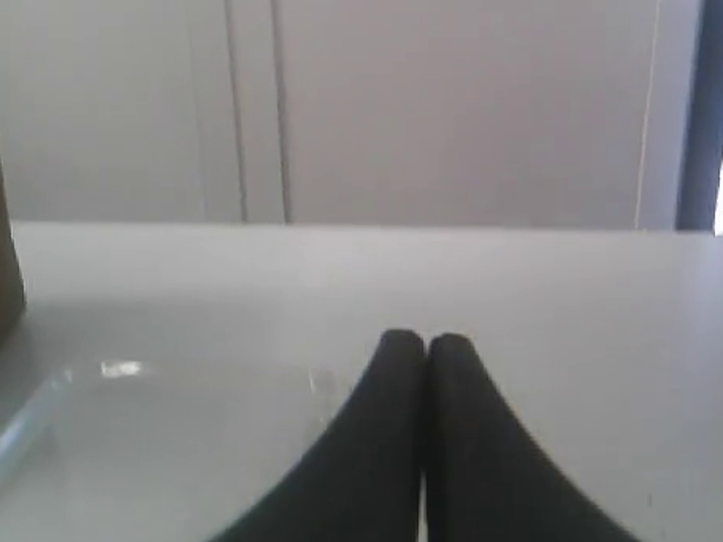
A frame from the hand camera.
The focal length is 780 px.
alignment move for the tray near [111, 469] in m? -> 0.172 left, 0.231 down
